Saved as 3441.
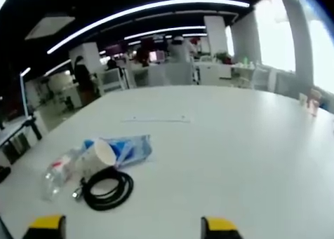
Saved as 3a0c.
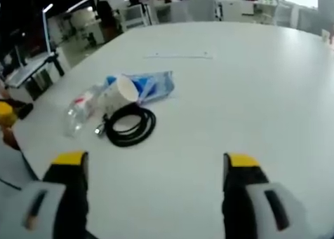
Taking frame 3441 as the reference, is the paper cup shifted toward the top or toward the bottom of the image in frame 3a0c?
toward the top
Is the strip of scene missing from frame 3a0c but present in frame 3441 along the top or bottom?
top
